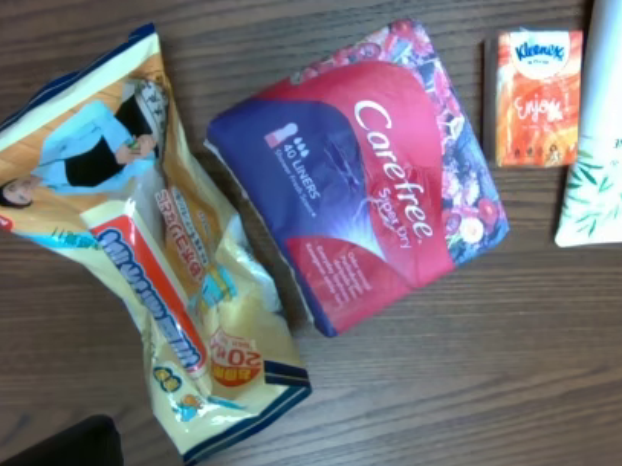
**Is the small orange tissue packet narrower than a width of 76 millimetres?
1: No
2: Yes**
2: Yes

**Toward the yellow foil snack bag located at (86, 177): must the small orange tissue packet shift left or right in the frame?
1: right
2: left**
2: left

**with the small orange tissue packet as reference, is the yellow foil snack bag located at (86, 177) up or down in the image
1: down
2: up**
1: down

